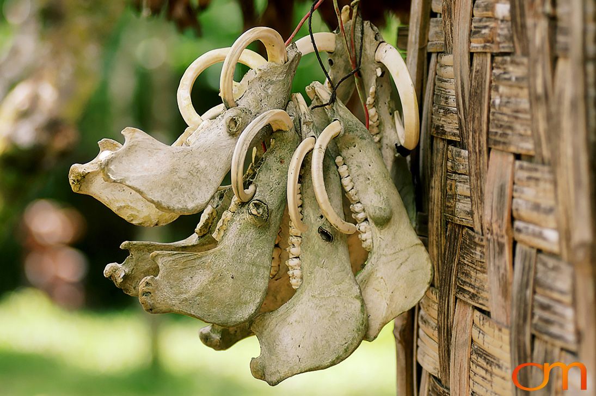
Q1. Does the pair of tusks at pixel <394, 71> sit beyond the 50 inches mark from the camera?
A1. no

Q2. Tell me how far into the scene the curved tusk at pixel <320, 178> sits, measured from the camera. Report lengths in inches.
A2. around 33.2 inches

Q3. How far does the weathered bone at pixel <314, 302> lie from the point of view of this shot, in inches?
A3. around 33.3 inches

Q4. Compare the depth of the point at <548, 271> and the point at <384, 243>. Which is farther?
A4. the point at <384, 243>

